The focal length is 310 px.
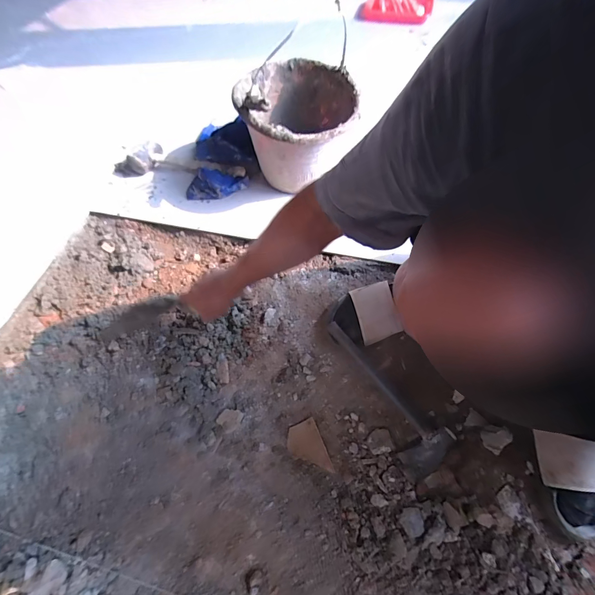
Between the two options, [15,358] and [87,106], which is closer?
[15,358]

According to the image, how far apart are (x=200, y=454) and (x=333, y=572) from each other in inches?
10.15

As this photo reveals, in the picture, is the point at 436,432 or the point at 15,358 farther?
the point at 15,358

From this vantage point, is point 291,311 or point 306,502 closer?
point 306,502

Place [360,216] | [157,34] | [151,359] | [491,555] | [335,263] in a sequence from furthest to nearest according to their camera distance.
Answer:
[157,34], [335,263], [151,359], [491,555], [360,216]

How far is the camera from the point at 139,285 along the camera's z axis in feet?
2.239

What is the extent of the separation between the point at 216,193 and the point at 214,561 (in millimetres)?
706

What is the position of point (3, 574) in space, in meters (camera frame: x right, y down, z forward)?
(-0.413, 0.390, 0.431)

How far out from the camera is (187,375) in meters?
0.559

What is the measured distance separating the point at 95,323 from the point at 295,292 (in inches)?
16.64

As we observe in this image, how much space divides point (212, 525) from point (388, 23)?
160.7 centimetres

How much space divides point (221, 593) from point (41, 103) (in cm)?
164.9

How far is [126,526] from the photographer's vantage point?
0.469 metres

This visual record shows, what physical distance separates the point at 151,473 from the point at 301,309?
0.385m

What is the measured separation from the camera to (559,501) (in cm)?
44.0

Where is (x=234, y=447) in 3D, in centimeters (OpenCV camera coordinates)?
(-10.6, 25.3, 51.9)

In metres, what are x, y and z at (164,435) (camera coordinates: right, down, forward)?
(-0.227, 0.235, 0.525)

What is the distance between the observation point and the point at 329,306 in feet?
2.070

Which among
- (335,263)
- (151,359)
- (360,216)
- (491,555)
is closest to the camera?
(360,216)

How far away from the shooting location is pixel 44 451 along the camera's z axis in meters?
0.526

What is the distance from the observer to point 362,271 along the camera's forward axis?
666 millimetres

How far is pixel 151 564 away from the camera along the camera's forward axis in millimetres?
441

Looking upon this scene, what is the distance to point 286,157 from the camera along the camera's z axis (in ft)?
2.067
